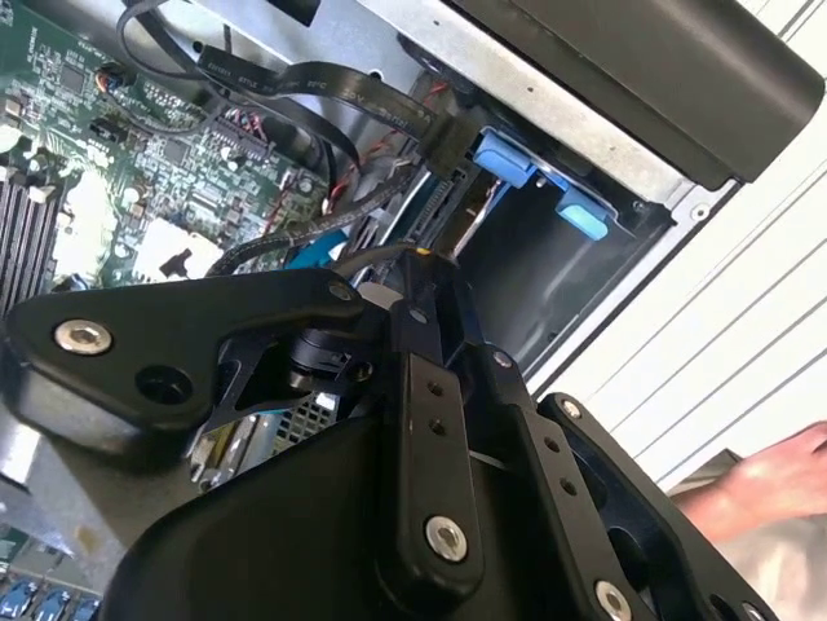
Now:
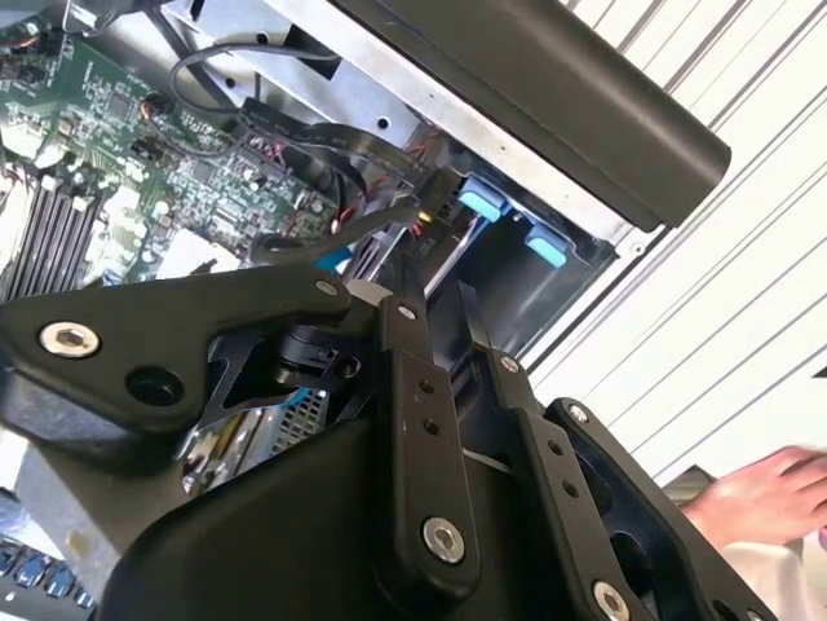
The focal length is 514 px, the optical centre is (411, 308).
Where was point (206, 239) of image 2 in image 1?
[184, 229]
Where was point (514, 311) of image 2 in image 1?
[539, 295]
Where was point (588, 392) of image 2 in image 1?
[612, 377]
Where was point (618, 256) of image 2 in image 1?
[674, 223]
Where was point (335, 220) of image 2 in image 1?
[325, 199]
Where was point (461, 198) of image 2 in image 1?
[478, 160]
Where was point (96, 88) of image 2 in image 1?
[44, 60]
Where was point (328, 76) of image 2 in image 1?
[306, 22]
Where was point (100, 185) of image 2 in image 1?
[61, 173]
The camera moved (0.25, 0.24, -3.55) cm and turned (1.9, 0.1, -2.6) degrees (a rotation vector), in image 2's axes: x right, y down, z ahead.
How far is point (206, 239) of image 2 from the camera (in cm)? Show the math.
Same point in image 1: (184, 229)
Lens distortion: small
Without the rotation = (184, 229) rotated by (-1.9, -0.1, 2.6) degrees = (187, 236)
Disparity in x = 187 - 206 = -19 px
Pixels from centre = 187 - 411 = -224 px
Depth = (focal length · move right - pixels from centre · move ahead) / disparity = (514 · 0.25 - (-224) · (-3.55)) / (-19) = (128.5 - 795.2) / (-19) = -666.7 / (-19) = 35.1 cm
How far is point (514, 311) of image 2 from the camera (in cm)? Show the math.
Same point in image 1: (539, 295)
Lens distortion: small
Without the rotation = (539, 295) rotated by (-1.9, -0.1, 2.6) degrees = (538, 318)
Disparity in x = 538 - 514 = 24 px
Pixels from centre = 538 - 411 = 127 px
Depth = (focal length · move right - pixels from centre · move ahead) / disparity = (514 · 0.25 - 127 · (-3.55)) / 24 = (128.5 - (-450.85)) / 24 = 579.35 / 24 = 24.1 cm
